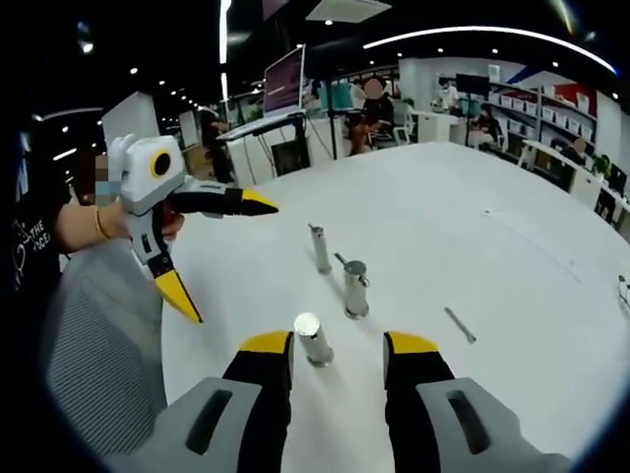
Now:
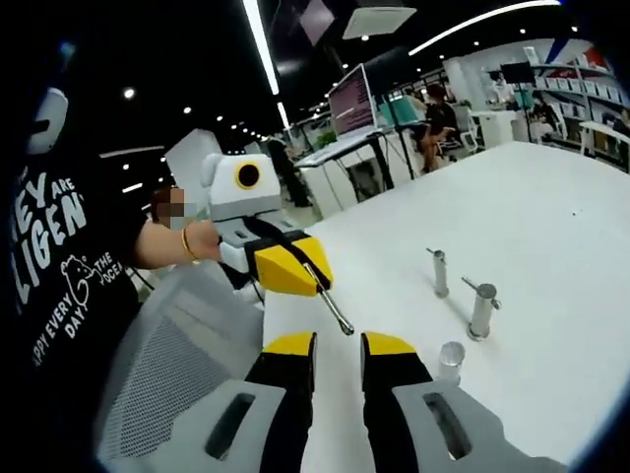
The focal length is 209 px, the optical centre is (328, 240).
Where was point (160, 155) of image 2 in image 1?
[98, 117]
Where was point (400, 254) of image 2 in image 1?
[292, 230]
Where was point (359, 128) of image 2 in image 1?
[285, 107]
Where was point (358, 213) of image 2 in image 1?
[265, 189]
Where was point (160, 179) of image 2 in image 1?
[94, 145]
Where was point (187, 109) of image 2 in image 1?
[134, 70]
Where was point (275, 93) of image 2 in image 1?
[222, 62]
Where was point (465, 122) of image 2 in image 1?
[402, 118]
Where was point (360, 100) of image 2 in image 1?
[293, 79]
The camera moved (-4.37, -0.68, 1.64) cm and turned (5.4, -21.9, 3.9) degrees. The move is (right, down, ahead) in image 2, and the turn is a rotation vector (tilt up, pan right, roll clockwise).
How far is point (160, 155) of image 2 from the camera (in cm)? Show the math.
Same point in image 1: (98, 117)
Lens distortion: too large to triangulate
Depth ≈ 328.8 cm
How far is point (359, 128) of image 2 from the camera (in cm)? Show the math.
Same point in image 1: (285, 107)
Lens distortion: too large to triangulate
Depth ≈ 65.7 cm
